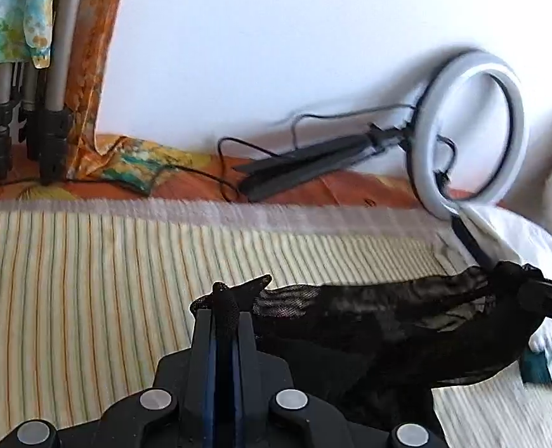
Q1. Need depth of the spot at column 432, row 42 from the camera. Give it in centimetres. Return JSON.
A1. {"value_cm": 40.5}

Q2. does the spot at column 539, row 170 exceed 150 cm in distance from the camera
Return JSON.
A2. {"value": false}

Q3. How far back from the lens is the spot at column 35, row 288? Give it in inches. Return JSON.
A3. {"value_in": 8.4}

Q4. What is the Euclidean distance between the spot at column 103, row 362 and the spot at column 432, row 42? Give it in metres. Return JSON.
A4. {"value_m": 0.465}

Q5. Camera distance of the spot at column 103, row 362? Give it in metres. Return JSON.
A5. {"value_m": 0.202}

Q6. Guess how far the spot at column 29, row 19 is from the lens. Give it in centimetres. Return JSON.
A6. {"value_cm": 17.9}

